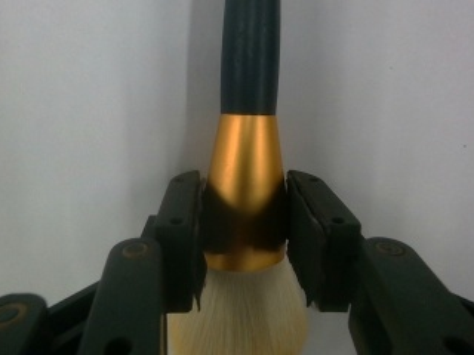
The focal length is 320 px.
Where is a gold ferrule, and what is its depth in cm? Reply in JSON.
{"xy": [245, 210], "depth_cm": 8.3}
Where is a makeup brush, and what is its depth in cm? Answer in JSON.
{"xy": [249, 321], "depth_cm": 8.5}
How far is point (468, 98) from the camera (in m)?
0.123
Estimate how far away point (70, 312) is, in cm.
6.1
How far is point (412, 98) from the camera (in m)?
0.119
